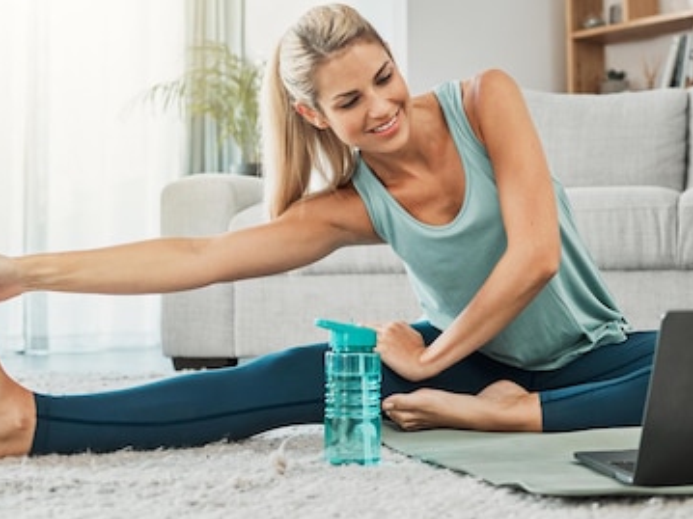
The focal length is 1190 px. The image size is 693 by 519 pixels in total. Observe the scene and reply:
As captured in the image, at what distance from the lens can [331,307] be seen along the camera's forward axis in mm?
3209

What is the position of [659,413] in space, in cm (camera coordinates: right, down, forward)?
(29, 14, 109)

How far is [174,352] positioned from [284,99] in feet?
6.02

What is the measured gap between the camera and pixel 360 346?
136cm

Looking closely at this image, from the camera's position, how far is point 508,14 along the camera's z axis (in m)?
5.26

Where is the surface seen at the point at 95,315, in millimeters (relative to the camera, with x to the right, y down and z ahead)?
(-965, 215, 4608)

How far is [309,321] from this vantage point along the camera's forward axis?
3239mm

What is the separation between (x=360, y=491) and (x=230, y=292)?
2.10 meters

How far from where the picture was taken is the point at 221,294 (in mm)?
3287

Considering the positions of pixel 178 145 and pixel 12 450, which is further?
pixel 178 145

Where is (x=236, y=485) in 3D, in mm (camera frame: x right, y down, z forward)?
(-117, 241, 1278)

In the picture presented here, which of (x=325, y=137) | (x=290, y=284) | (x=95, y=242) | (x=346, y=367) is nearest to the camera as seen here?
(x=346, y=367)

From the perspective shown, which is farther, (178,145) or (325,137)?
(178,145)

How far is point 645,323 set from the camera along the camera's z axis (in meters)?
3.01

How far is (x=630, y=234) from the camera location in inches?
120

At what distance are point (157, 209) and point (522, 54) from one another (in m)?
1.80

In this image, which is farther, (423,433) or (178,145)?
(178,145)

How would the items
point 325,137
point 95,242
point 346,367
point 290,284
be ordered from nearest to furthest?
point 346,367
point 325,137
point 290,284
point 95,242

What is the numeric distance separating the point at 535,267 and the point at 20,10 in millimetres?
3444

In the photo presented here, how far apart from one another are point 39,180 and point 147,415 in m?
3.16

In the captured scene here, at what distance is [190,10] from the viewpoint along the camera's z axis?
15.9 feet

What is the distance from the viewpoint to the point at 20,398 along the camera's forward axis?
4.76 ft

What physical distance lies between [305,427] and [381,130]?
1.81 ft
